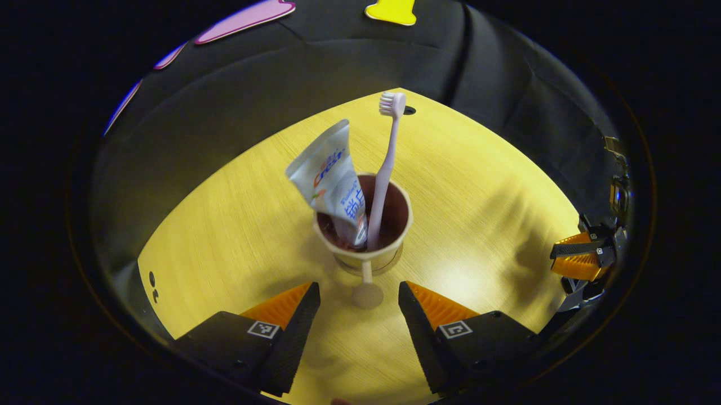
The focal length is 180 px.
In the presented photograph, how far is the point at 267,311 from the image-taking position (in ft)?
0.28

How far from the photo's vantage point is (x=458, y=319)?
0.07 meters

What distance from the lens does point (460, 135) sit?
33.2cm

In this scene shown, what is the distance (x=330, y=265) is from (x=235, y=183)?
26.3 cm

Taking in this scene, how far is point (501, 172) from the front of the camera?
10.56 inches

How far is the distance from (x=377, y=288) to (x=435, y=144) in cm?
31.4

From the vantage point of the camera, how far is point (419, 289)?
12.4 centimetres

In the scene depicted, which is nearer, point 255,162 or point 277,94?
point 277,94

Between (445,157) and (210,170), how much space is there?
490 millimetres

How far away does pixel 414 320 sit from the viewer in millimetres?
91

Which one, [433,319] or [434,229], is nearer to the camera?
[433,319]

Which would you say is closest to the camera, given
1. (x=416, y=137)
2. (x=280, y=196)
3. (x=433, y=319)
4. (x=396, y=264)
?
(x=433, y=319)

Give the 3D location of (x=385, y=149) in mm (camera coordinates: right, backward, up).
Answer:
(47, -313, 120)

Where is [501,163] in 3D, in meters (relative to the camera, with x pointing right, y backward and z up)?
(0.294, -0.278, 0.104)

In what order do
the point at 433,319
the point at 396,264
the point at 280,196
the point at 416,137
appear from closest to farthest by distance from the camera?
the point at 433,319 < the point at 396,264 < the point at 280,196 < the point at 416,137

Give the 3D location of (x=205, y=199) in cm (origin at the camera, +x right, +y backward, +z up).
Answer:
(-32.8, -28.2, 2.0)

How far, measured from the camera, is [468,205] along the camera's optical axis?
25.1cm

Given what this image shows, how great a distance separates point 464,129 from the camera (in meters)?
0.34

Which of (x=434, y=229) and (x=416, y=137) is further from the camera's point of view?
(x=416, y=137)

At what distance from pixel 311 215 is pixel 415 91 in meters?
0.57

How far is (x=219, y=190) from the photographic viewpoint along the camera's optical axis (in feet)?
0.95

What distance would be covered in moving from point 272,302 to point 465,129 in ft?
1.62

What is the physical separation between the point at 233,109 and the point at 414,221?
37.1 centimetres
